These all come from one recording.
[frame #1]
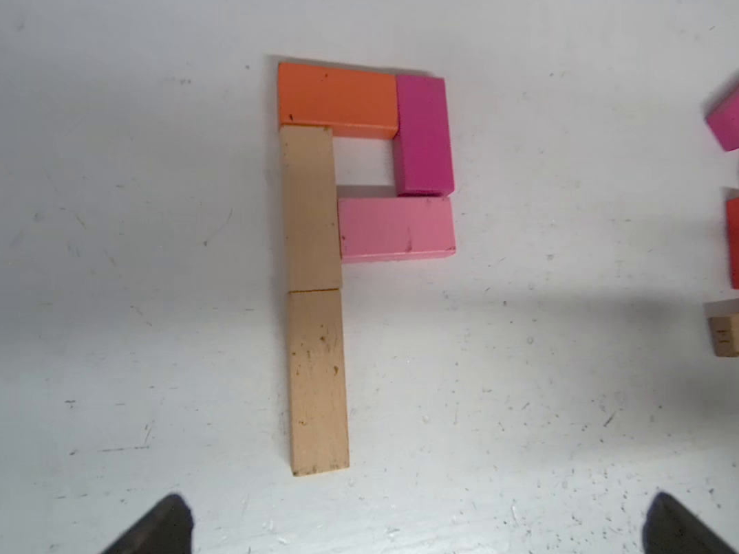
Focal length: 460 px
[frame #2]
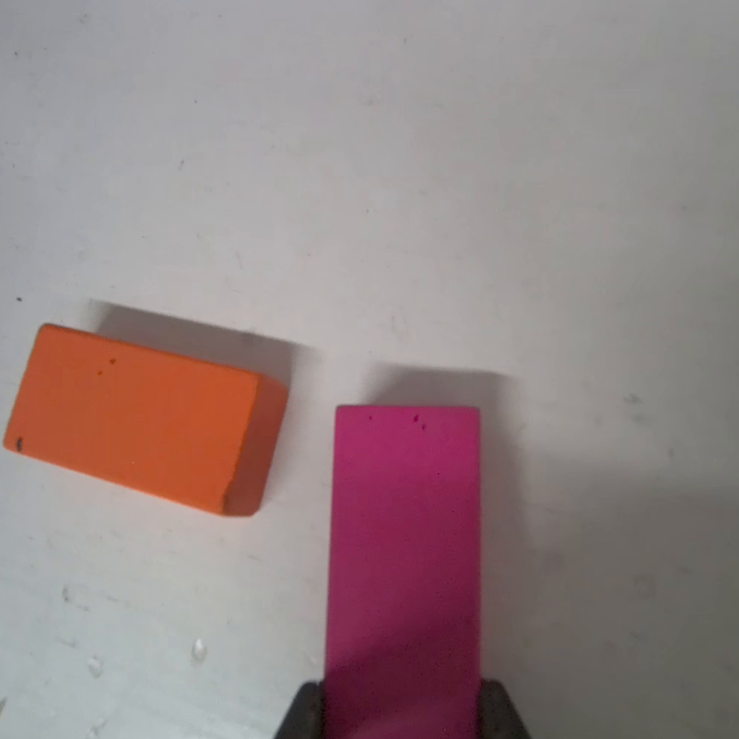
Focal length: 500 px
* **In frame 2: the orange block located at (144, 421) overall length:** 61 mm
